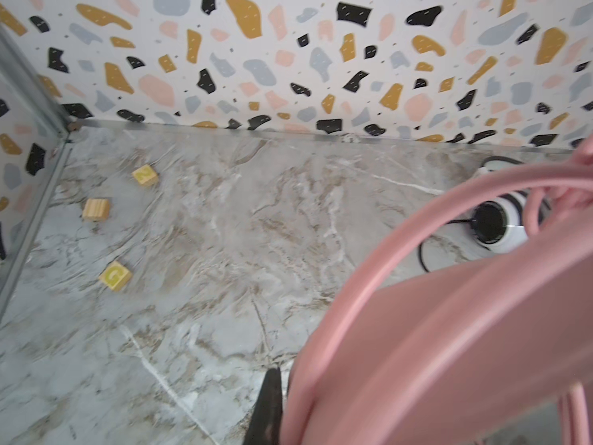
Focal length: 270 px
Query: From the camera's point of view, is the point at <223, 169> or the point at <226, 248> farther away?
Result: the point at <223, 169>
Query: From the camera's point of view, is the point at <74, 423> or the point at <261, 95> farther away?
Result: the point at <261, 95>
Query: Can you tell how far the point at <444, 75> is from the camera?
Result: about 49.9 cm
